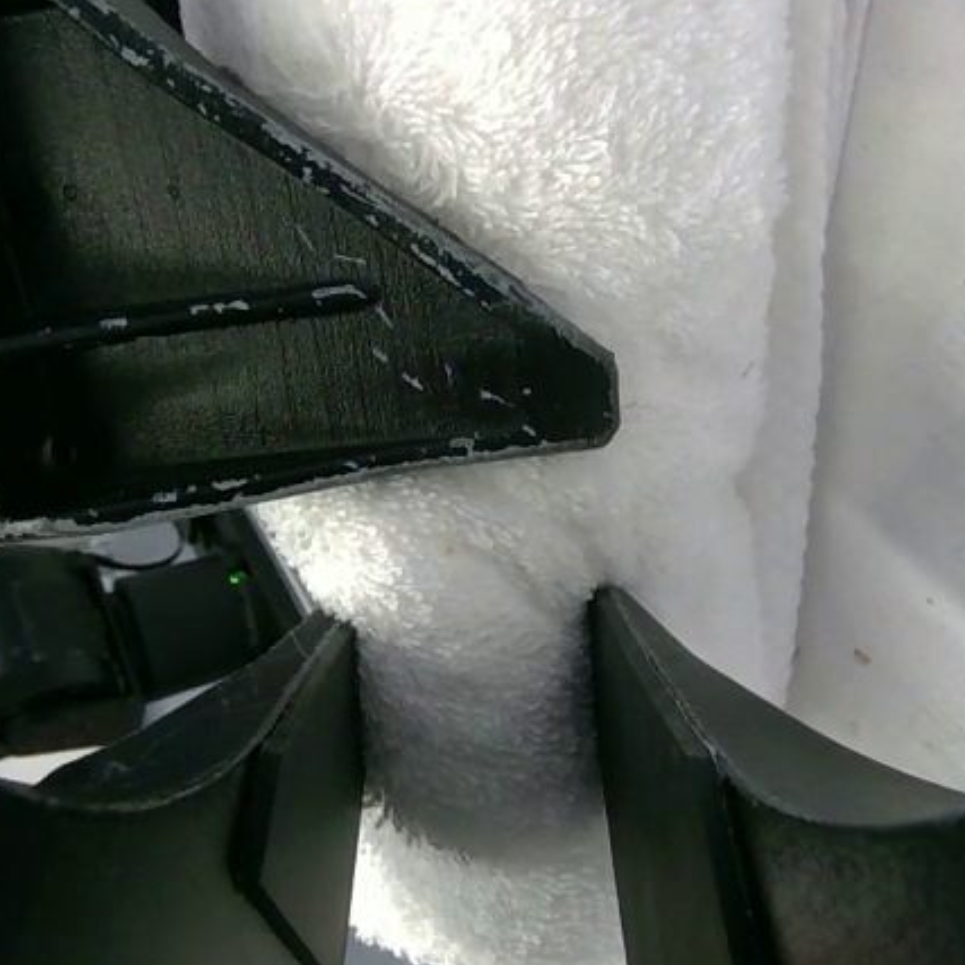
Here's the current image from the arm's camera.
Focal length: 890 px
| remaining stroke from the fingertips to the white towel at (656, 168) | 3.7 centimeters |
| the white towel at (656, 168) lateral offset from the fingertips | right by 2.5 centimeters |
